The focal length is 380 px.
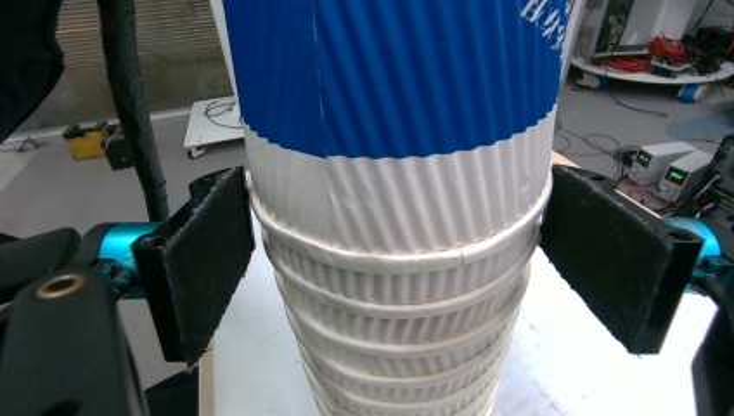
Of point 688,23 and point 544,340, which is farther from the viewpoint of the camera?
point 688,23

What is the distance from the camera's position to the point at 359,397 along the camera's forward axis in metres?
0.095

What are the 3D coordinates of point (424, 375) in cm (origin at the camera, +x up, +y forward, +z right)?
(-3.9, 8.7, 1.4)

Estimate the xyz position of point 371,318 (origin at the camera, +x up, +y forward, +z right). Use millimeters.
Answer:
(-22, 75, 1)

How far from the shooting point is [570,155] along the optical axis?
2.005 m

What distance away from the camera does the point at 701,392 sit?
0.062 m

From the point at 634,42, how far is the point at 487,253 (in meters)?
3.354

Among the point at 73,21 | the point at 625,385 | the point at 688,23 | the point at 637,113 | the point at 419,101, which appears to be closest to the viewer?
the point at 419,101

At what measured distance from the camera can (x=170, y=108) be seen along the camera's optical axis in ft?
8.348

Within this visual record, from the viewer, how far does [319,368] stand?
0.320 feet

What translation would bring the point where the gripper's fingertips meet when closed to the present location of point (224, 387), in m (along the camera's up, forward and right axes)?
(-0.154, 0.221, -0.136)

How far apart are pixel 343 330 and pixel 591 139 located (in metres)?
2.448

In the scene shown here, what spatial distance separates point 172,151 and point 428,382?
94.72 inches

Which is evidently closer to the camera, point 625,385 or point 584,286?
point 584,286

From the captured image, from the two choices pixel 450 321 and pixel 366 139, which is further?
pixel 450 321

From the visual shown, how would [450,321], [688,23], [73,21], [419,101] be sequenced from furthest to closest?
[688,23] > [73,21] > [450,321] > [419,101]

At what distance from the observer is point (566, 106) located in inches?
98.44

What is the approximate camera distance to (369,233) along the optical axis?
63 mm

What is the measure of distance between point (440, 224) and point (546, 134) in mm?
25

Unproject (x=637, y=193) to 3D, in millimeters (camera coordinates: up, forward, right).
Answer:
(65, 1714, 1245)

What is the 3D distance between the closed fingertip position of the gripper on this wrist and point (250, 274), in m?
0.368

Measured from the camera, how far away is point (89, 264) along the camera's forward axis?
3.05 inches

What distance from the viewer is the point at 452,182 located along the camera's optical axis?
59mm

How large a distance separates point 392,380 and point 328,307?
0.025 metres

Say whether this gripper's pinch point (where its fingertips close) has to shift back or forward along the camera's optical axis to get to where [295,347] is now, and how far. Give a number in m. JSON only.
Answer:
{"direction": "forward", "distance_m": 0.249}

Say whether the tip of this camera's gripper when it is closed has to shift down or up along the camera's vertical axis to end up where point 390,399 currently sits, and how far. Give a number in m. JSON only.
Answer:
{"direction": "down", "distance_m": 0.041}

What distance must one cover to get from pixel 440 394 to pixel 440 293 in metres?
0.039
